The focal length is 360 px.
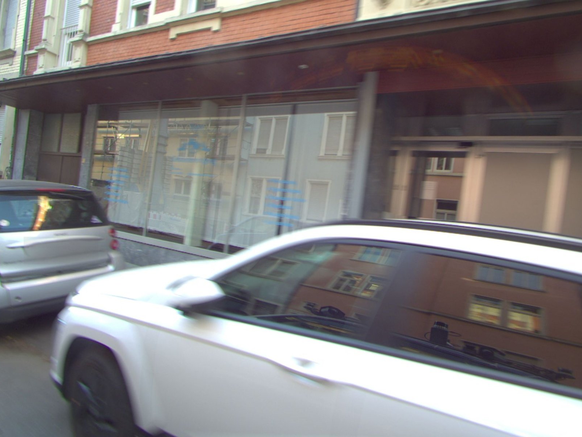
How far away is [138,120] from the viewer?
881cm

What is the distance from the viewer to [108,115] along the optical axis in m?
9.29

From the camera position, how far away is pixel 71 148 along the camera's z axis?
391 inches

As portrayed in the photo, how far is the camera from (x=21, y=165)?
10.5 m

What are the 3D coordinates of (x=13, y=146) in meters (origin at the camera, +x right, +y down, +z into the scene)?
(-7.95, -1.98, 10.78)

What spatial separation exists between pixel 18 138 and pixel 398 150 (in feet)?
35.1

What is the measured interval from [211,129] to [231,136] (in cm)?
43

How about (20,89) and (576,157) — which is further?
(20,89)

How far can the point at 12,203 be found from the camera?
3.74 metres

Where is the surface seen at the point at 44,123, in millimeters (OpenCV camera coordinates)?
(-7115, -2639, 10860)

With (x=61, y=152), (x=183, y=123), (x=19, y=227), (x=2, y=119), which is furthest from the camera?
(x=2, y=119)

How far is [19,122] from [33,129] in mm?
577

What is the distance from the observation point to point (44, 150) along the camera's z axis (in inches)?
424

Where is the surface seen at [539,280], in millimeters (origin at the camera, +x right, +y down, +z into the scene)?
(834, 198, 1157)

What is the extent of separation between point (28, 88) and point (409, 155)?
823 cm

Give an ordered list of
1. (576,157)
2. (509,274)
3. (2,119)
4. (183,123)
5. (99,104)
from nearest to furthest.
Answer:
(509,274)
(576,157)
(183,123)
(99,104)
(2,119)

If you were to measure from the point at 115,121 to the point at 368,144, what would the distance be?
721cm

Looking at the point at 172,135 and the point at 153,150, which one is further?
the point at 172,135

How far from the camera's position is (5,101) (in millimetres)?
9602

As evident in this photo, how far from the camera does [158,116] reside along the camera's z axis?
757cm

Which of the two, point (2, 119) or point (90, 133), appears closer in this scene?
point (90, 133)

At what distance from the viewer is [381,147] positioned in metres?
5.08

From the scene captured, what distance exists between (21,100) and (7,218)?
7.37 m
